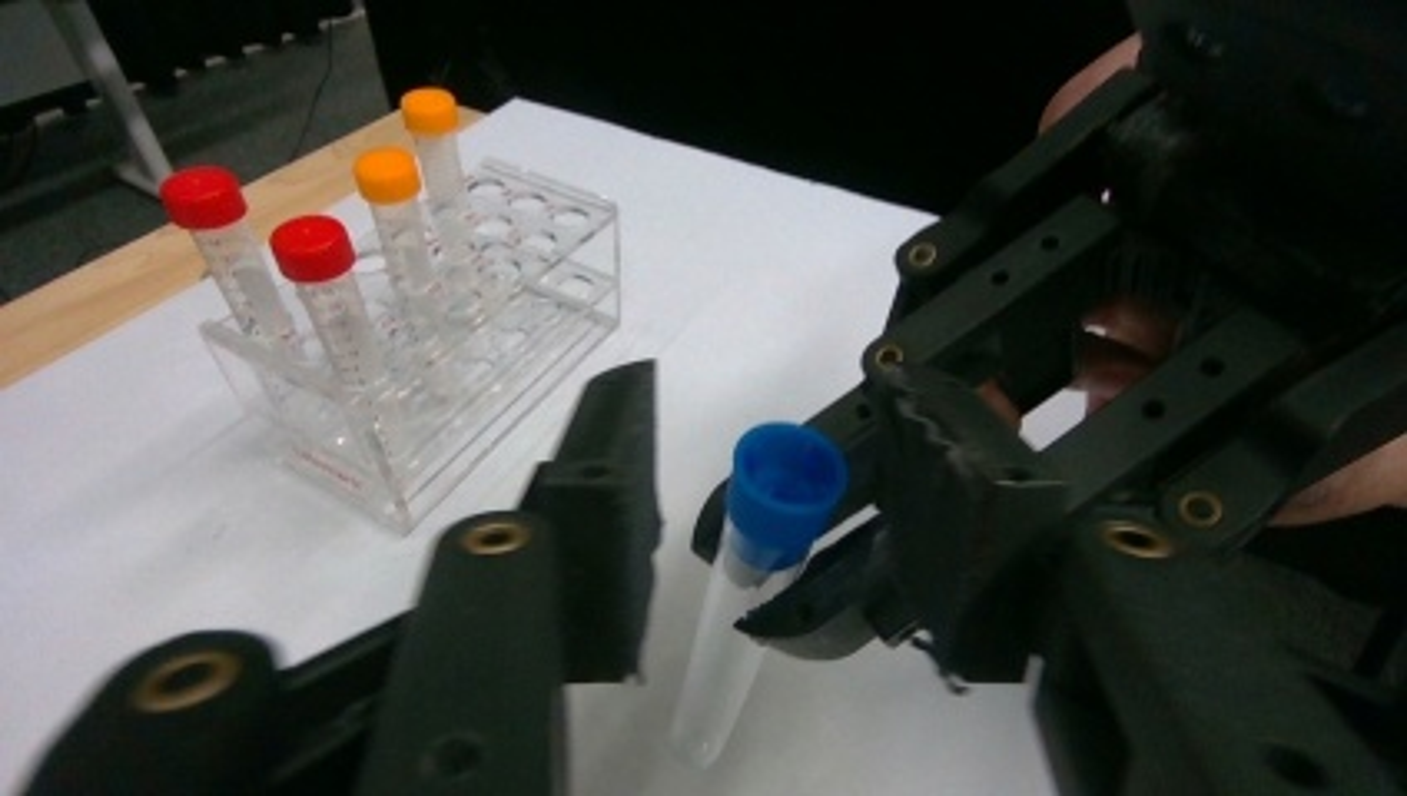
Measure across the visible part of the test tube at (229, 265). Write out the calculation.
Physical size: about 6.0 cm
Edges: (190, 166), (258, 336)
Size in the image = sqrt((258 - 190)^2 + (336 - 166)^2) = 183 px
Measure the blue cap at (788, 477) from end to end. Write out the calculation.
Physical size: about 2.2 cm
Edges: (774, 568), (797, 427)
Size in the image = sqrt((797 - 774)^2 + (568 - 427)^2) = 143 px
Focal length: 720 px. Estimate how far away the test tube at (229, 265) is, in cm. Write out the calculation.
Depth = focal length * physical size / size in the image = 720 * 6.0 / 183 = 23.6 cm
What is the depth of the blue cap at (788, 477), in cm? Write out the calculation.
Depth = focal length * physical size / size in the image = 720 * 2.2 / 143 = 11.1 cm
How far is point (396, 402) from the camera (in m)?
0.255
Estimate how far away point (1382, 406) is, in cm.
9.7
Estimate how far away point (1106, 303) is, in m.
0.139
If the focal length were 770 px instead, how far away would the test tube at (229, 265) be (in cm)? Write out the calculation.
Depth = focal length * physical size / size in the image = 770 * 6.0 / 183 = 25.2 cm
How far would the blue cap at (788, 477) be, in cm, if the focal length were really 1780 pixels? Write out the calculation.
Depth = focal length * physical size / size in the image = 1780 * 2.2 / 143 = 27.4 cm
